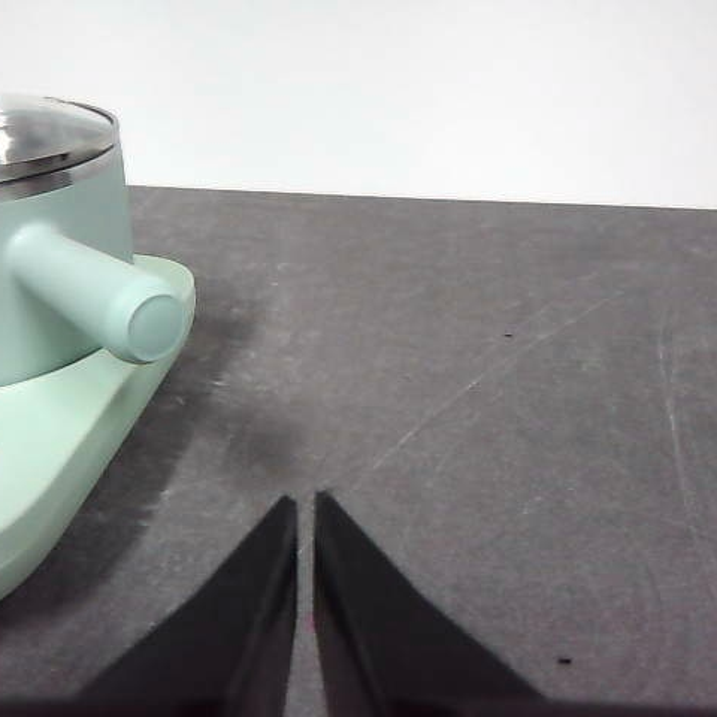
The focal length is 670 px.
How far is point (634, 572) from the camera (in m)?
0.277
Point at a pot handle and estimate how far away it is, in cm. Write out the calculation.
Pixel: (96, 290)
Endpoints: (75, 327), (115, 259)
Apparent size = sqrt((115 - 75)^2 + (327 - 259)^2) = 79 px
Physical size ≈ 2.8 cm
Depth = focal length * physical size / apparent size = 670 * 2.8 / 79 = 23.7 cm
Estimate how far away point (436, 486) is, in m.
0.322
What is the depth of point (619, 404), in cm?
38.0
